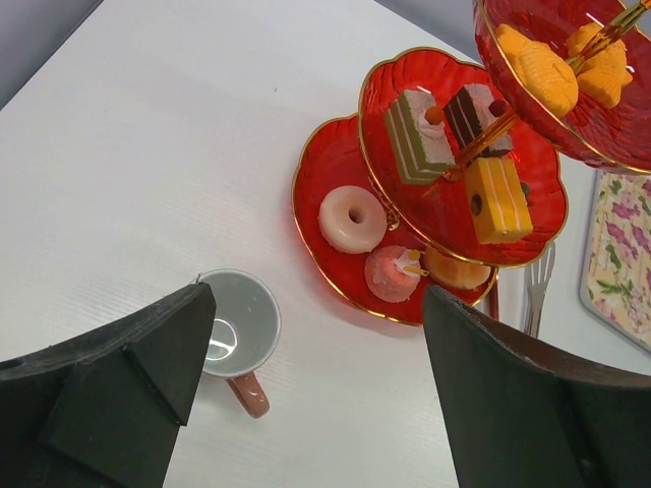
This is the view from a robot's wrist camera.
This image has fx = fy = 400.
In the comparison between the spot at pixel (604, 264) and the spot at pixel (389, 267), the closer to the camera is the spot at pixel (389, 267).
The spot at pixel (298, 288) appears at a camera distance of 37.1 cm.
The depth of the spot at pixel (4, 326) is 28.1 cm.
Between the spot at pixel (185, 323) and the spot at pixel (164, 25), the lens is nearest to the spot at pixel (185, 323).
